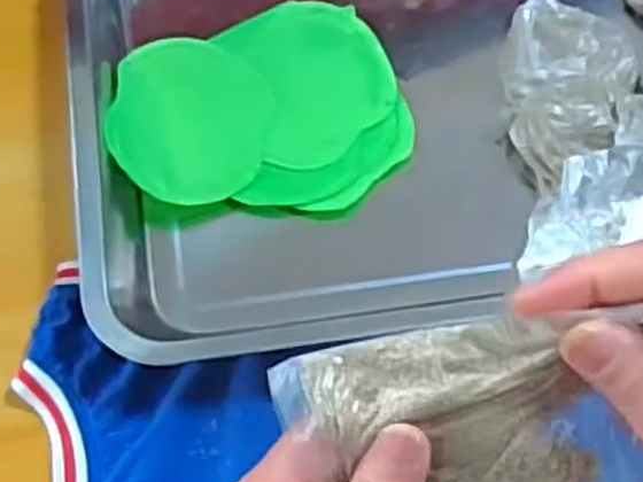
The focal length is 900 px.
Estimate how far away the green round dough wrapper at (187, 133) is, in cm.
44.3
